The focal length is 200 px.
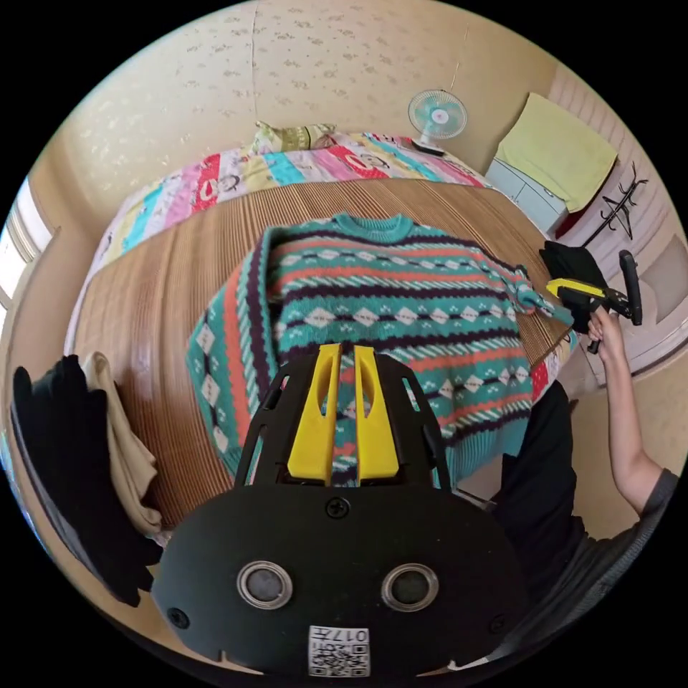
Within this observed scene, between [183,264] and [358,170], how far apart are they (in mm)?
902

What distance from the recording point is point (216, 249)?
1.612 ft

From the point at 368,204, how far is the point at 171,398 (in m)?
0.851

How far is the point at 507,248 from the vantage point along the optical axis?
0.631 metres

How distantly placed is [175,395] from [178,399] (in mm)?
12

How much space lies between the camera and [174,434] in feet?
1.036

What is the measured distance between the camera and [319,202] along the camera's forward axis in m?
0.615

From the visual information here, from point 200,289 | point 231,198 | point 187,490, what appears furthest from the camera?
point 231,198

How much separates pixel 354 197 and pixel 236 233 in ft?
1.503

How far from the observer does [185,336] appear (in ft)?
1.278

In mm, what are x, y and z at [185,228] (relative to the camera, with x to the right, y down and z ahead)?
(-603, -457, 529)

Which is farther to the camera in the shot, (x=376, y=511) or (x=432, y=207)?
(x=432, y=207)

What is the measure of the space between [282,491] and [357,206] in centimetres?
81.3

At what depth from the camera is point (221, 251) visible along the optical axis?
48.8cm

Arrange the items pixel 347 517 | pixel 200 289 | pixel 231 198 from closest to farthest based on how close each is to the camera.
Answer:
1. pixel 347 517
2. pixel 200 289
3. pixel 231 198

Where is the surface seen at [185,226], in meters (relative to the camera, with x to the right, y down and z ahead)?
(-0.608, -0.472, 0.535)

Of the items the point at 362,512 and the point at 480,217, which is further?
the point at 480,217

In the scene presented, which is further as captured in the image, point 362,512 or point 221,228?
point 221,228

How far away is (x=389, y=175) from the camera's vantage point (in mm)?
767

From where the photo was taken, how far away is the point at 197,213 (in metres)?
0.564

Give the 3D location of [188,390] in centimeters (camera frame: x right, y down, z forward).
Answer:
(-33.9, 8.4, 35.3)

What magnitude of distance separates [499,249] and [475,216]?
0.213 m

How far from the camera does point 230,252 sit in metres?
0.489
